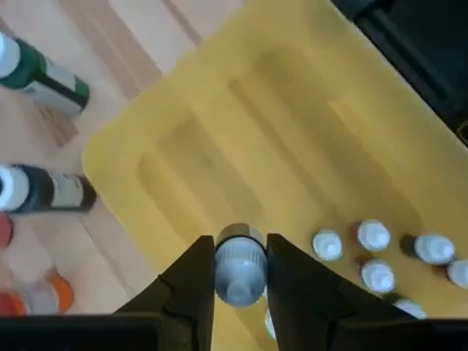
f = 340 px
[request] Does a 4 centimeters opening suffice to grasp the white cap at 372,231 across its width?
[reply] Yep.
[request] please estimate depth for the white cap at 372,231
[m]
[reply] 0.214
